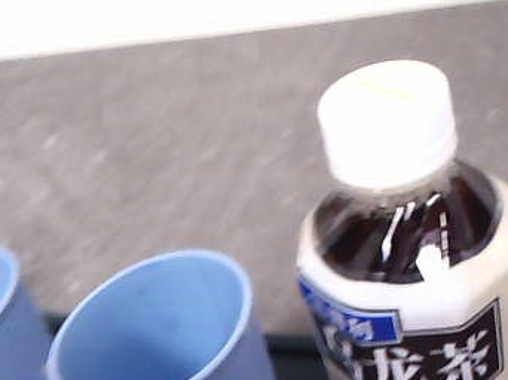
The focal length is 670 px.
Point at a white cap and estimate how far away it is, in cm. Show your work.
Location: (386, 118)
Endpoints: (323, 138), (452, 112)
Span in the image = sqrt((452 - 323)^2 + (138 - 112)^2) = 132 px
Physical span ≈ 3.0 cm
Distance = focal length * physical span / span in the image = 670 * 3.0 / 132 = 15.2 cm
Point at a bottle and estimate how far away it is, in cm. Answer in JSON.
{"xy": [410, 260], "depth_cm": 15.8}
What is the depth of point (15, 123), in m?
0.694
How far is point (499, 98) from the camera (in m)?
0.500
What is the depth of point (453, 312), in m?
0.158
